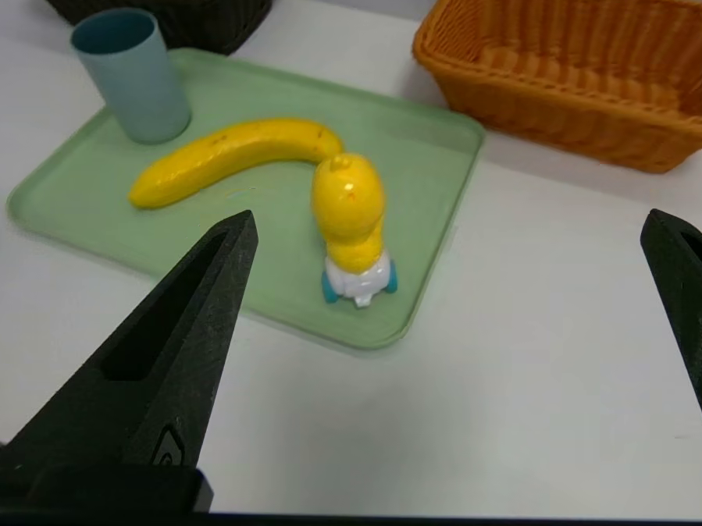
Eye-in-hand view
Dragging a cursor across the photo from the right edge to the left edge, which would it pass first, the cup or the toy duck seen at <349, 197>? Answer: the toy duck
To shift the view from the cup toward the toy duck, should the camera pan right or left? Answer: right
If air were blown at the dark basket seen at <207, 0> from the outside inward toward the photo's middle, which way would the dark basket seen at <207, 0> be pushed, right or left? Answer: right
